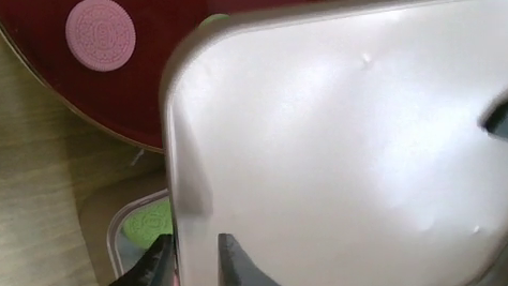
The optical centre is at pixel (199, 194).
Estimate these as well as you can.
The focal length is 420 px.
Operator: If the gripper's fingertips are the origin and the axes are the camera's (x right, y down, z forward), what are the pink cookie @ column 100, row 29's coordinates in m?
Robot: (-0.061, -0.122, 0.116)
